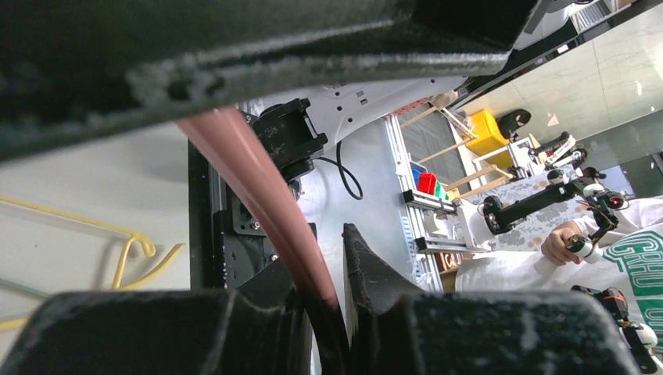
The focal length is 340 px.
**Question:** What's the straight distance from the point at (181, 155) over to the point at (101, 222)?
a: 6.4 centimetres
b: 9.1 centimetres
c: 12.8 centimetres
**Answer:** c: 12.8 centimetres

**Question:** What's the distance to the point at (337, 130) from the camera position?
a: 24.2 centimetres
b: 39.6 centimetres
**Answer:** b: 39.6 centimetres

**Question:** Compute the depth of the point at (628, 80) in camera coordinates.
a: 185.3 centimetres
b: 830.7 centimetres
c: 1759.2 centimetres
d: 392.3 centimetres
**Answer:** d: 392.3 centimetres

